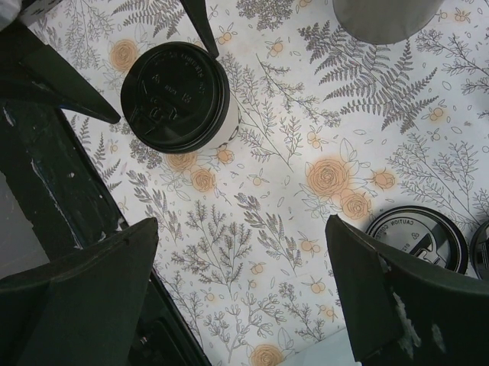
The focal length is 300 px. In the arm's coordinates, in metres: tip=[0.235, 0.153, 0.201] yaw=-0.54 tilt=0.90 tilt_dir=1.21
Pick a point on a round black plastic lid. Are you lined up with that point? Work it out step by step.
Round black plastic lid: at (420, 232)
Spot straight below the gripper: (281, 204)
Error right in the image: about 0.139 m
Error up in the image: about -0.025 m
Image right, in the arm's axes = (cos(yaw), sin(yaw)) = (cos(-0.54), sin(-0.54)) = (0.858, -0.514)
Image up, in the arm's axes = (-sin(yaw), cos(yaw)) = (0.514, 0.858)
Move = error right * image right + error up * image up = 0.139 * (0.858, -0.514) + (-0.025) * (0.514, 0.858) = (0.106, -0.093) m
Goal = tip + move = (0.235, 0.153) + (0.106, -0.093) = (0.341, 0.060) m
Length of the move = sqrt(0.106^2 + (-0.093)^2) = 0.141 m
Lined up (within 0.02 m)? 0.141 >= 0.02, so no
